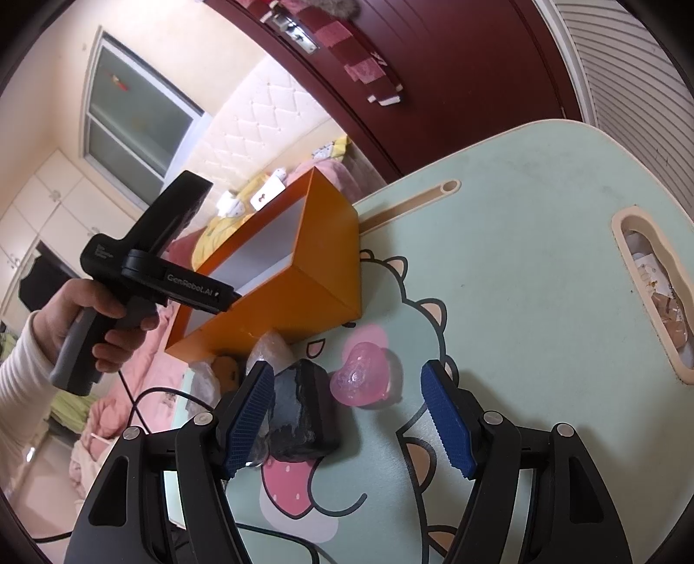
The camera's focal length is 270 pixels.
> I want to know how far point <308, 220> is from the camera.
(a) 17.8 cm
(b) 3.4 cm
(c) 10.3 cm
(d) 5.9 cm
(a)
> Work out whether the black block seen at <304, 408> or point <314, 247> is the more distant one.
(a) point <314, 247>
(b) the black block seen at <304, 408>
(a)
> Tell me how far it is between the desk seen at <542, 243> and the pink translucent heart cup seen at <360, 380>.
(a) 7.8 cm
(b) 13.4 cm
(b)
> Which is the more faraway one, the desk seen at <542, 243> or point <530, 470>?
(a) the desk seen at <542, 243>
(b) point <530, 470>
(a)
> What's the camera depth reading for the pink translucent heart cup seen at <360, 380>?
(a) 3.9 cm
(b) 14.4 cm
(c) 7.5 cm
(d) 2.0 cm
(b)
